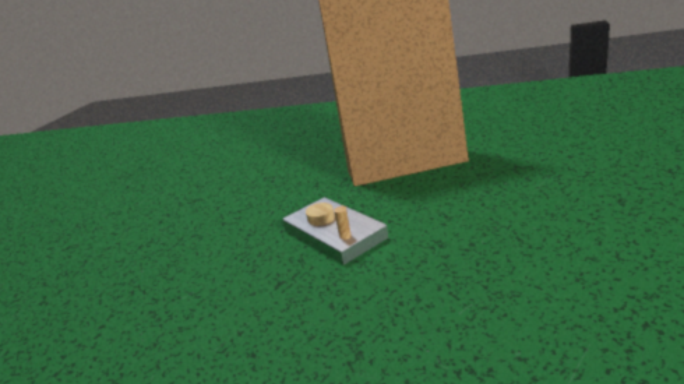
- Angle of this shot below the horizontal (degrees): 26 degrees
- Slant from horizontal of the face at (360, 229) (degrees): 1 degree
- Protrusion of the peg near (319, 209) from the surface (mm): 9 millimetres
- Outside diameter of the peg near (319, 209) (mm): 24 millimetres
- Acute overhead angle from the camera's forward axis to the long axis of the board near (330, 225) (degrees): 35 degrees
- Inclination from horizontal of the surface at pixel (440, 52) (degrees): 80 degrees
